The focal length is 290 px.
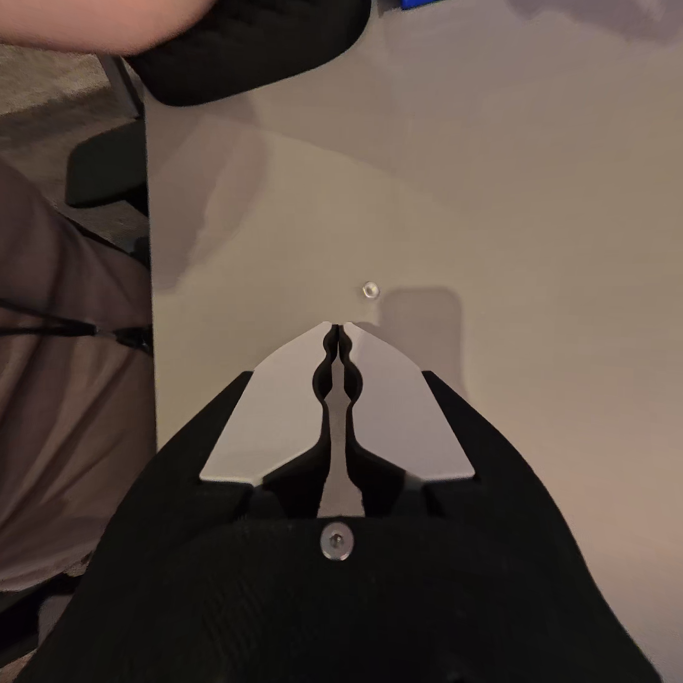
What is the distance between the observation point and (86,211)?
1.15 m

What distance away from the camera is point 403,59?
197mm

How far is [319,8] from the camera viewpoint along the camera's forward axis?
193mm

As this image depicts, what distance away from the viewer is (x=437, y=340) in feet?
0.55

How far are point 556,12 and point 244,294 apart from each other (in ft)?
0.88

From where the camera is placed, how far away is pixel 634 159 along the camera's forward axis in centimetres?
16.3

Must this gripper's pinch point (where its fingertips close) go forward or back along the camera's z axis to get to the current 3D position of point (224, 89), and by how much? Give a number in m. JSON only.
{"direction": "forward", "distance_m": 0.069}

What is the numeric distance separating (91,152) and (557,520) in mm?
577

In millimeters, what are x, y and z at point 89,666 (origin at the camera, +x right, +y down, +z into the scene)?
(-33, 43, 38)

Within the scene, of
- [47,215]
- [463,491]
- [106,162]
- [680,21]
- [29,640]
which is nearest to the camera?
[463,491]

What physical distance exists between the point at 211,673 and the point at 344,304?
0.525 feet

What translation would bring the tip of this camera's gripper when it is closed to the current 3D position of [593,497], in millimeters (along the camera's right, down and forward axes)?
(129, 86, 0)

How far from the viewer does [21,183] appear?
0.716ft

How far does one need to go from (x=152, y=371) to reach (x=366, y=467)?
0.890ft

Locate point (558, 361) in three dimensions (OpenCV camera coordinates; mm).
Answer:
(118, 11, 156)

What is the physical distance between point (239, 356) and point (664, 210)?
0.850 feet

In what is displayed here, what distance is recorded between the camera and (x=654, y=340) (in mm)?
150

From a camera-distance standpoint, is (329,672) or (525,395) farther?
(525,395)

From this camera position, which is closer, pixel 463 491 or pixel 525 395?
pixel 463 491

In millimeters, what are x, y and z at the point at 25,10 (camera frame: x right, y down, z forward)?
(-194, -203, 175)

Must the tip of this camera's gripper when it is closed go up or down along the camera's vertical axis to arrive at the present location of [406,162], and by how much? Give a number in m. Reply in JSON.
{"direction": "up", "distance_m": 0.110}

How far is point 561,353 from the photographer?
157mm

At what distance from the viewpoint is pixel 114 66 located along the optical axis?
0.96 m

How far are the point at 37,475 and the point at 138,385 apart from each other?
0.278 feet

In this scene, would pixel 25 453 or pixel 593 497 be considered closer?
pixel 593 497

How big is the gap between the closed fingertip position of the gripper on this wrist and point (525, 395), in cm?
10.9

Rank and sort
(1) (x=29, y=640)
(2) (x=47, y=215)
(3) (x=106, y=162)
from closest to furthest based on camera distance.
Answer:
(2) (x=47, y=215), (3) (x=106, y=162), (1) (x=29, y=640)
